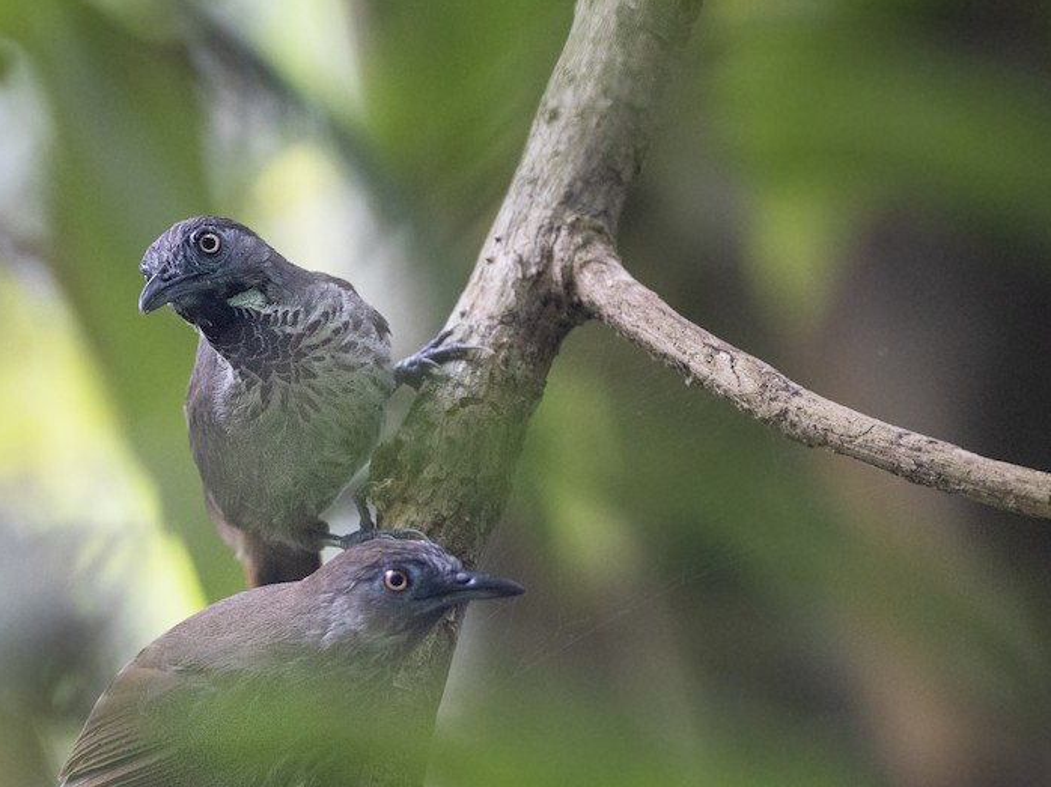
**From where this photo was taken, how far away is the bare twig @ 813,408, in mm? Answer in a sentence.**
The camera is separated from the bare twig @ 813,408 by 457 mm.

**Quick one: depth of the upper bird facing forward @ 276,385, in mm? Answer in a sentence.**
The camera is separated from the upper bird facing forward @ 276,385 by 587 mm.

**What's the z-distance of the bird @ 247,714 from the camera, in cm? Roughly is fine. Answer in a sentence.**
In this image, the depth of the bird @ 247,714 is roughly 47 cm.

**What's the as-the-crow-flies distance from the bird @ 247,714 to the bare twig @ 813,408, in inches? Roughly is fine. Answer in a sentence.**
The estimated distance from the bare twig @ 813,408 to the bird @ 247,714 is 5 in.

